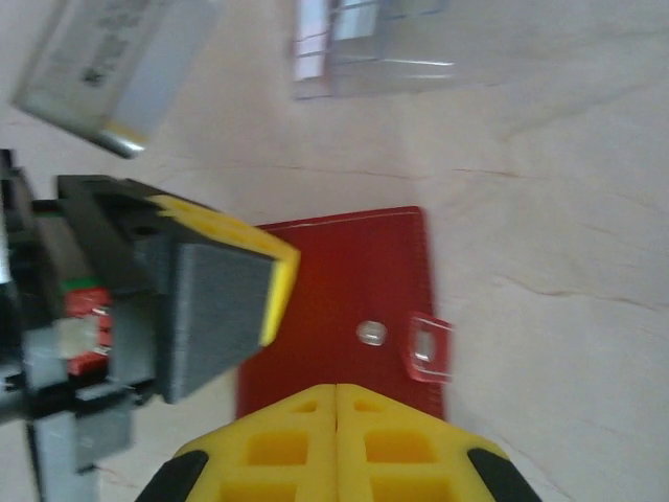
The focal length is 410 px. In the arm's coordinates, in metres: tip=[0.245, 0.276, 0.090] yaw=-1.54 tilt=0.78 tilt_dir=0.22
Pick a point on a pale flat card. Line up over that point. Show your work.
Pale flat card: at (110, 72)
Spot straight below the gripper: (371, 395)
Offset right in the image ≈ -0.043 m
Offset up in the image ≈ 0.070 m
Image right, in the arm's axes = (cos(yaw), sin(yaw)) = (cos(-1.54), sin(-1.54)) = (0.031, -1.000)
Image up, in the arm's axes = (-sin(yaw), cos(yaw)) = (1.000, 0.031)
Move = offset right · image right + offset up · image up = -0.043 · (0.031, -1.000) + 0.070 · (1.000, 0.031) = (0.069, 0.045) m
Goal = tip + move = (0.245, 0.276) + (0.069, 0.045) = (0.314, 0.321) m
Length of the move = √(0.069² + 0.045²) = 0.082 m
Lined up before moving (within 0.02 m)? 0.082 ≥ 0.02, so no
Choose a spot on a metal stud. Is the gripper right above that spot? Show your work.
Metal stud: at (368, 333)
Spot straight below the gripper: (371, 395)
Offset right in the image ≈ 0.000 m
Offset up in the image ≈ 0.025 m
Image right, in the arm's axes = (cos(yaw), sin(yaw)) = (cos(-1.54), sin(-1.54)) = (0.031, -1.000)
Image up, in the arm's axes = (-sin(yaw), cos(yaw)) = (1.000, 0.031)
Move = offset right · image right + offset up · image up = 0.000 · (0.031, -1.000) + 0.025 · (1.000, 0.031) = (0.025, 0.001) m
Goal = tip + move = (0.245, 0.276) + (0.025, 0.001) = (0.270, 0.277) m
Length of the move = √(0.025² + 0.001²) = 0.025 m
Lined up (within 0.02 m)? 0.025 ≥ 0.02, so no
